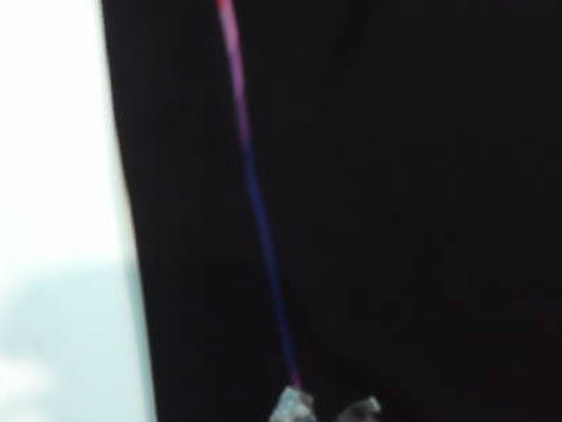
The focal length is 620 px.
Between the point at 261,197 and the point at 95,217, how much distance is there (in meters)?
0.052

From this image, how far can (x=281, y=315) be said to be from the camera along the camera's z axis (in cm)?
19.7

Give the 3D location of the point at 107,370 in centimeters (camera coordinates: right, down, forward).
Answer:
(-4.8, 4.5, 17.7)

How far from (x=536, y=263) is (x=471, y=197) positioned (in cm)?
3.6

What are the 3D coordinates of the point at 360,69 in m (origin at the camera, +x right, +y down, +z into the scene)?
(0.030, -0.054, 0.236)

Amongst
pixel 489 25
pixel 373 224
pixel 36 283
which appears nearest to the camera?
pixel 36 283

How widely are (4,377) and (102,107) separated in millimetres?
85

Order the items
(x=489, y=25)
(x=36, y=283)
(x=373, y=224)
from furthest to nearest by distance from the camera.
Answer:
1. (x=489, y=25)
2. (x=373, y=224)
3. (x=36, y=283)

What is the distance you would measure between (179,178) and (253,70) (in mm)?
49

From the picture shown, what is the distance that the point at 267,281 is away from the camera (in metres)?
0.198

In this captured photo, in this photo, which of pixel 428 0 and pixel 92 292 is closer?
pixel 92 292

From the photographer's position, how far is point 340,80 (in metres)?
0.231

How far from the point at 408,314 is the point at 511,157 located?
3.29 inches

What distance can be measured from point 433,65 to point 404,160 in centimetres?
4.6

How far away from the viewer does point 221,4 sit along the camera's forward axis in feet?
0.736

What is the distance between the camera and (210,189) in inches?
7.92

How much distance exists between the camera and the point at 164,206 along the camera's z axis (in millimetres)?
195

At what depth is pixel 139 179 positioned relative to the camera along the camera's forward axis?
0.195 meters

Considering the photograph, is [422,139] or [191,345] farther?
[422,139]

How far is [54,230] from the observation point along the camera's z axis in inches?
7.23

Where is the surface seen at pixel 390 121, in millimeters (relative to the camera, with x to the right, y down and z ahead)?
(41, -34, 234)

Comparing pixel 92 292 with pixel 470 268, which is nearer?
pixel 92 292

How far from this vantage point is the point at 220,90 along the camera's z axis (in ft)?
0.700
